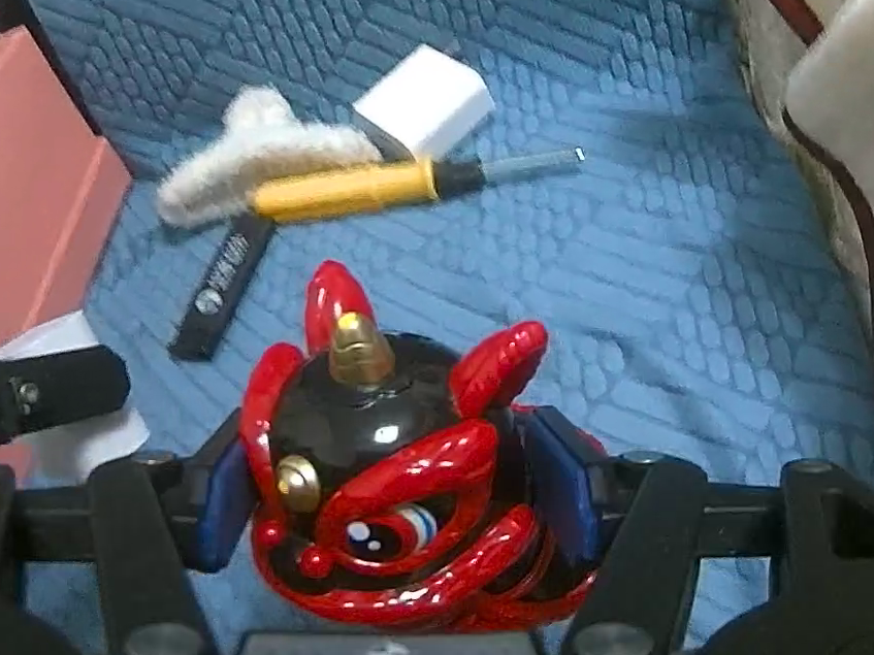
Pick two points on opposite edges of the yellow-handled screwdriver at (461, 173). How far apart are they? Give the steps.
Physical size: about 16.2 cm
Edges: (252, 207), (583, 154)
Size in the image = sqrt((583 - 252)^2 + (207 - 154)^2) = 335 px
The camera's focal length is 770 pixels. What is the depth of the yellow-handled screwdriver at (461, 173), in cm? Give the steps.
Depth = focal length * physical size / size in the image = 770 * 16.2 / 335 = 37.2 cm
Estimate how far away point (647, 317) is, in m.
0.28
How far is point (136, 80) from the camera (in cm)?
40.2
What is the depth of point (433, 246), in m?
0.34
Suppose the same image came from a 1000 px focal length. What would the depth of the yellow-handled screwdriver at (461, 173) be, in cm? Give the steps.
Depth = focal length * physical size / size in the image = 1000 * 16.2 / 335 = 48.4 cm
